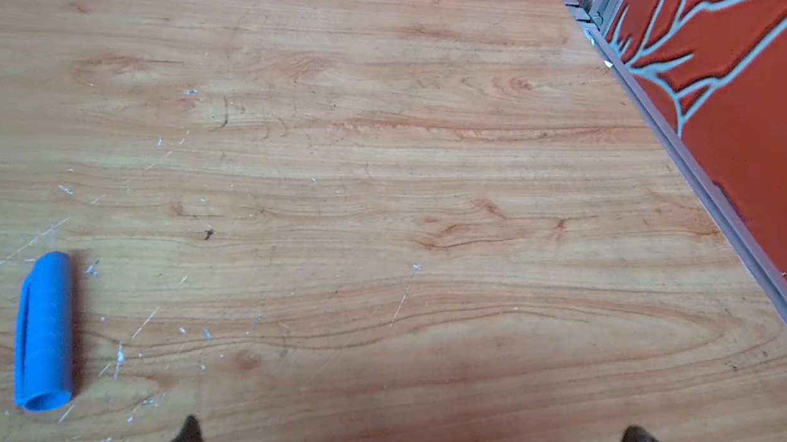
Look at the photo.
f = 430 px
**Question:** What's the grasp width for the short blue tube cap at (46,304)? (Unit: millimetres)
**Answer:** Around 19 mm, I'd say.

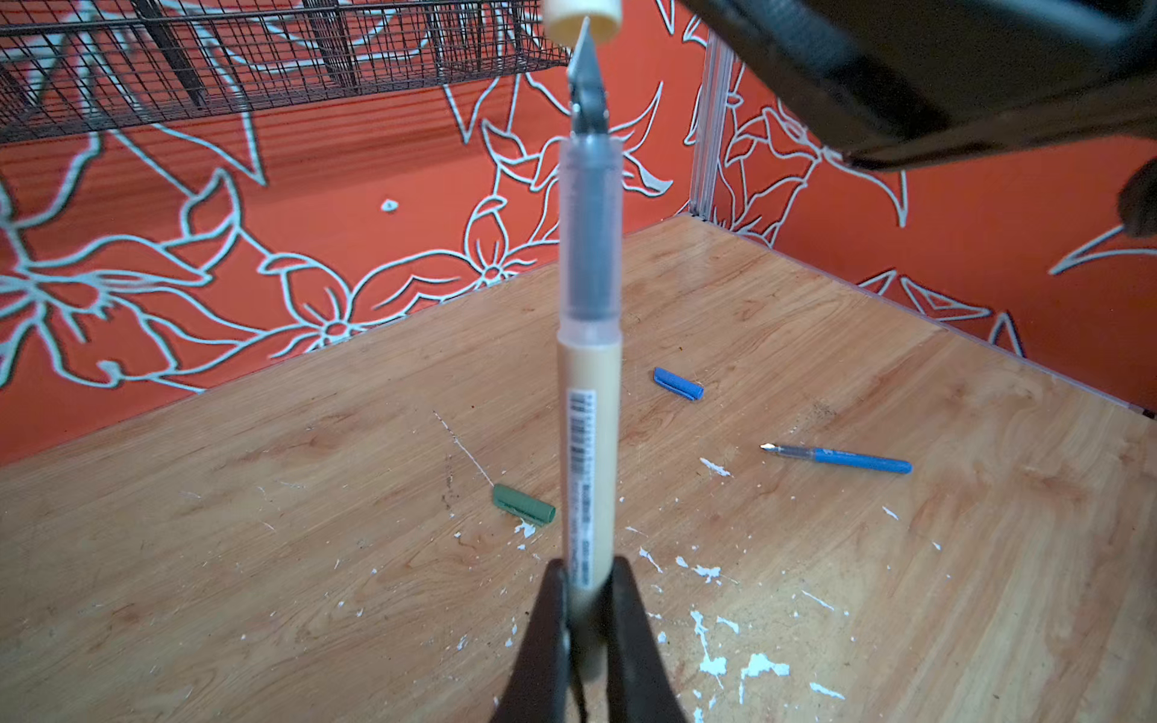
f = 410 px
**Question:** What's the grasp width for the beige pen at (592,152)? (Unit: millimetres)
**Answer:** Around 11 mm, I'd say.

